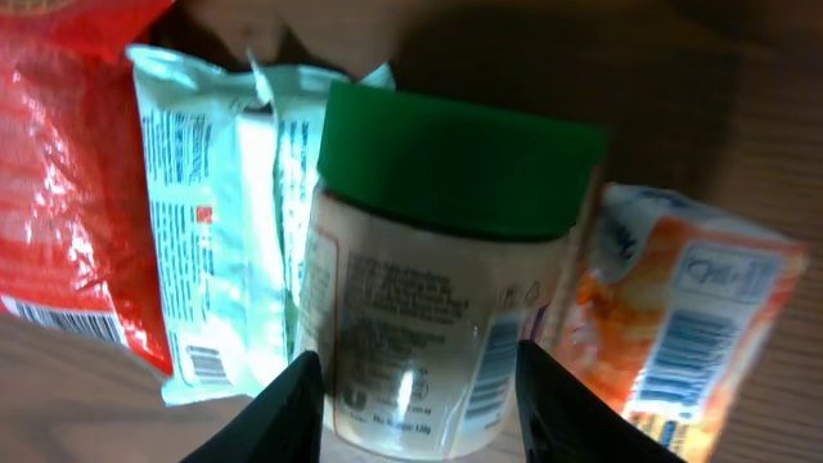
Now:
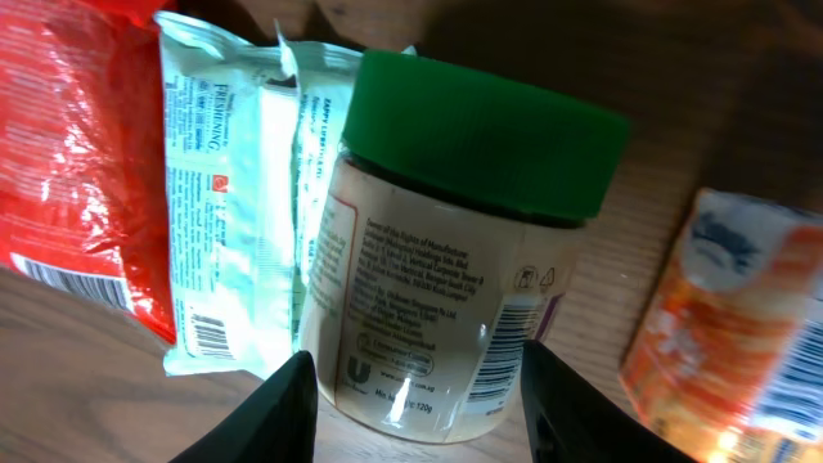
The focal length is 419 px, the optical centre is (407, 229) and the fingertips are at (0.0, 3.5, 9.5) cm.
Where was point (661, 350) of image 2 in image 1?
[572, 343]
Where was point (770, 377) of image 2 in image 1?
[645, 363]
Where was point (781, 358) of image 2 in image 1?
[653, 344]
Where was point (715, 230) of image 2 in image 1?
[611, 224]
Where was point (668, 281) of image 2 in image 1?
[580, 274]
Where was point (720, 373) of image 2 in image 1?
[609, 362]
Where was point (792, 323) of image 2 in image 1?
[660, 311]
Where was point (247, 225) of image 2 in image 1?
[235, 253]
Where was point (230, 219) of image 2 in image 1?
[217, 249]
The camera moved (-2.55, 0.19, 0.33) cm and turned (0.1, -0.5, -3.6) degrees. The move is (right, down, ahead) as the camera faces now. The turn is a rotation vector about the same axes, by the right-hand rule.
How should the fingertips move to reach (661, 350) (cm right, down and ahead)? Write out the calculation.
In image 1: (572, 343)
Lens distortion: small
Without the rotation = (572, 343) rotated by (-0.1, 0.5, 3.6) degrees = (569, 354)
Parallax in x = 569 − 661 = -92 px
Pixels from centre = 569 − 407 = 162 px
Depth = (focal length × move right − pixels from centre × move ahead) / parallax = (419 × (-2.55) − 162 × 0.33) / (-92) = (-1068.45 − 53.46) / (-92) = -1121.91 / (-92) = 12.2 cm
Right of the camera = (x − centre x) × depth / focal length = (661 − 407) × 12.2 / 419 = 7.4 cm
Down from the camera = (y − centre y) × depth / focal length = (350 − 229) × 12.2 / 419 = 3.5 cm
Offset = (right, down, depth) − fingertips = (7.4, 3.5, 12.2) − (0.0, 3.5, 9.5) = (7.4, 0.0, 2.7) cm
If I closed now, would that point be between the fingertips? no
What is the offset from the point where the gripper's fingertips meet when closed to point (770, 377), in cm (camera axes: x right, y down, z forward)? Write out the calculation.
In image 1: (645, 363)
Lens distortion: small
Without the rotation = (645, 363) rotated by (-0.1, 0.5, 3.6) degrees = (641, 379)
Parallax in x = 641 − 770 = -129 px
Pixels from centre = 641 − 407 = 234 px
Depth = (focal length × move right − pixels from centre × move ahead) / parallax = (419 × (-2.55) − 234 × 0.33) / (-129) = (-1068.45 − 77.22) / (-129) = -1145.67 / (-129) = 8.9 cm
Right of the camera = (x − centre x) × depth / focal length = (770 − 407) × 8.9 / 419 = 7.7 cm
Down from the camera = (y − centre y) × depth / focal length = (377 − 229) × 8.9 / 419 = 3.1 cm
Offset = (right, down, depth) − fingertips = (7.7, 3.1, 8.9) − (0.0, 3.5, 9.5) = (7.7, -0.4, -0.6) cm
If I closed now, would that point be between the fingertips? no
